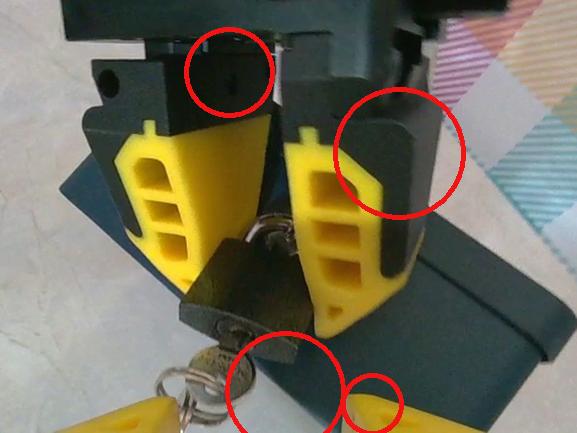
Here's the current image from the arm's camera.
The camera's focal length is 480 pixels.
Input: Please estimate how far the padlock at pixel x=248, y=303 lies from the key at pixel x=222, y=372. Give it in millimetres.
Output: About 17 mm
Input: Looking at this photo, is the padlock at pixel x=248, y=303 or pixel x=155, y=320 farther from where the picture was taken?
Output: Pixel x=155, y=320
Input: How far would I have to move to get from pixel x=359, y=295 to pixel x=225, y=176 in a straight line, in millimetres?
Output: About 48 mm
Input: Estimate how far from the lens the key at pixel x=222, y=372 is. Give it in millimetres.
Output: About 111 mm
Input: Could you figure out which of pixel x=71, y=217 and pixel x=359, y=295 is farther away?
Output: Pixel x=71, y=217
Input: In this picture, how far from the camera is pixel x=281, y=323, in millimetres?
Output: About 114 mm
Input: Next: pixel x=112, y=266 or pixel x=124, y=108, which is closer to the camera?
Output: Pixel x=124, y=108
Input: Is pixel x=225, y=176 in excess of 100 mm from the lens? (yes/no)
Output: Yes
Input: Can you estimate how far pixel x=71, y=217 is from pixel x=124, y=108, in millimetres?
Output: About 208 mm
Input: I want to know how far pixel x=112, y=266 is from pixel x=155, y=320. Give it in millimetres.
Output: About 43 mm
